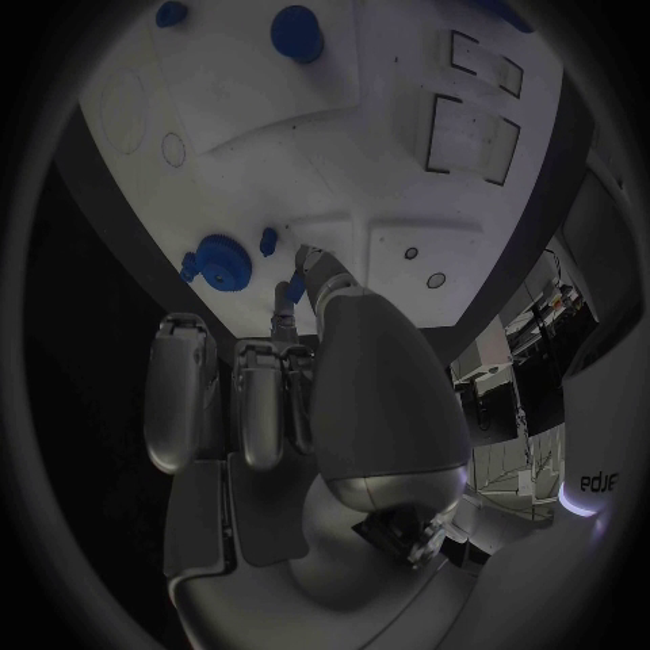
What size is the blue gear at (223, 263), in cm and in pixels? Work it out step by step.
Physical span ≈ 4.8 cm
Opposite edges: (223, 234), (223, 290)
Span in the image = 290 - 234 = 56 px
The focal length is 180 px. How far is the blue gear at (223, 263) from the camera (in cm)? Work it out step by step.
Depth = focal length · physical span / span in the image = 180 · 4.8 / 56 = 15.4 cm
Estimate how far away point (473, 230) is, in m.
0.125
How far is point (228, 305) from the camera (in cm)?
23.5
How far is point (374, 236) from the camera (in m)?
0.144
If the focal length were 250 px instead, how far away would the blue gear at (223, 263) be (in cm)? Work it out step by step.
Depth = focal length · physical span / span in the image = 250 · 4.8 / 56 = 21.4 cm
